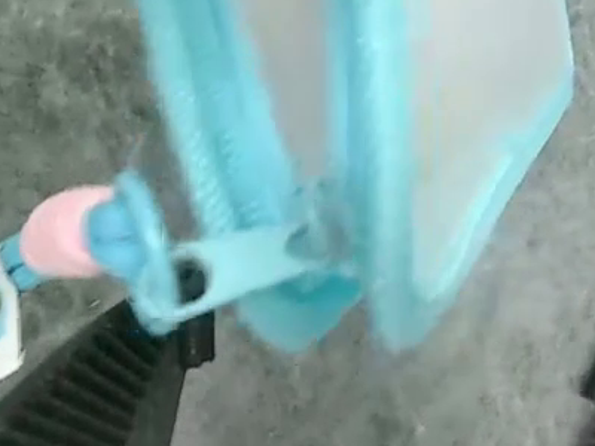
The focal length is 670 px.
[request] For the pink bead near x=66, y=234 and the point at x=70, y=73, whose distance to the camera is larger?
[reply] point at x=70, y=73
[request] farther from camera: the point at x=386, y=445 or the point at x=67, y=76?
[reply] point at x=386, y=445
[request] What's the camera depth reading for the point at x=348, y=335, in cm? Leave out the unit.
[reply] 22.5
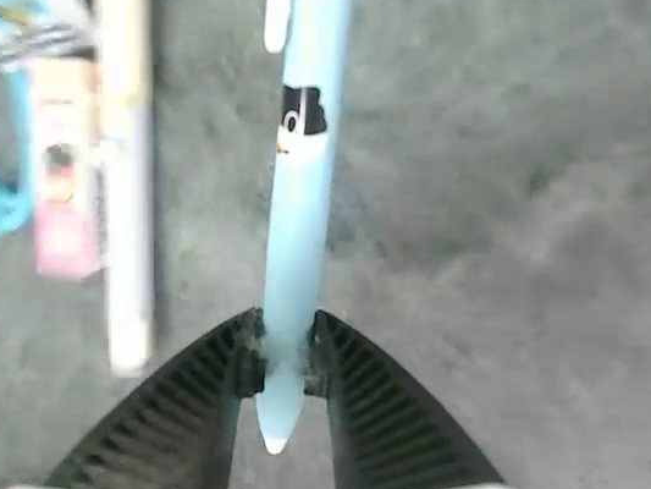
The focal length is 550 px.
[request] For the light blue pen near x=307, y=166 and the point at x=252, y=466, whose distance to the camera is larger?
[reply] point at x=252, y=466
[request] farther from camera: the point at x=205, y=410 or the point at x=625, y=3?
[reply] point at x=625, y=3
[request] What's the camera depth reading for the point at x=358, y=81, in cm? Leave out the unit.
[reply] 16.7
